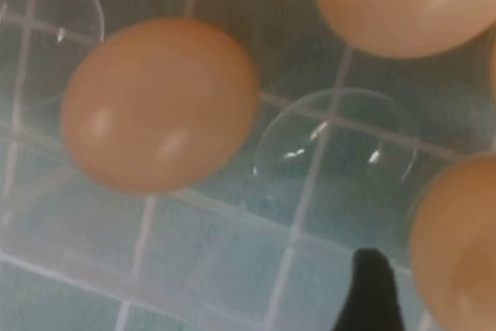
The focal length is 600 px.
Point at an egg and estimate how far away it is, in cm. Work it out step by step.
Pixel: (160, 102)
Endpoints: (62, 105), (256, 105)
Span in pixels = 256 - 62 = 194 px
Real span: about 4.9 cm
Depth = focal length * real span / span in pixels = 600 * 4.9 / 194 = 15.2 cm
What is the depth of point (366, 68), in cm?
16.9
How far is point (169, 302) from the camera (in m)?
0.20
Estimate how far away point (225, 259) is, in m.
0.20
